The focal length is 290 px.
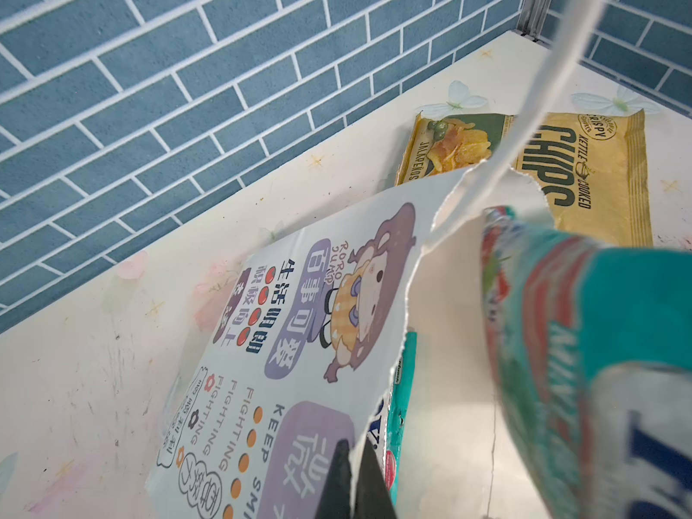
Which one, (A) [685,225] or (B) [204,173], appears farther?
(B) [204,173]

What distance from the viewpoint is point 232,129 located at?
0.459 m

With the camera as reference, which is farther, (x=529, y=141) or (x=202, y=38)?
(x=202, y=38)

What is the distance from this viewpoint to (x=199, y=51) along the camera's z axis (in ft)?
1.241

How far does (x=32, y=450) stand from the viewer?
0.353 metres

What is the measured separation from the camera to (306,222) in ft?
1.468

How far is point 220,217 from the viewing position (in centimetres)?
48.5

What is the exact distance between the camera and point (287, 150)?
1.740 feet

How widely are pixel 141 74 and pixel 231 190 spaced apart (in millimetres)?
190

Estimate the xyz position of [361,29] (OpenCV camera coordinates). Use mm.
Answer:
(23, -318, 461)

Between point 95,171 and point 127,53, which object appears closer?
point 127,53

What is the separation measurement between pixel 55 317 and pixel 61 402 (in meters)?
0.134

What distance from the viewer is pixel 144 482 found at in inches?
12.24

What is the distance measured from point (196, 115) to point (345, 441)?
45.9 cm

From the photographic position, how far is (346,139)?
1.713ft

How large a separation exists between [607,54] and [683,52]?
10.4 cm

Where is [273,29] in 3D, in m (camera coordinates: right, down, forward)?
(-0.094, -0.276, 0.403)

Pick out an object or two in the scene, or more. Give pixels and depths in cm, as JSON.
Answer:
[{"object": "white printed paper gift bag", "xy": [307, 314], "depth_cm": 15.2}]
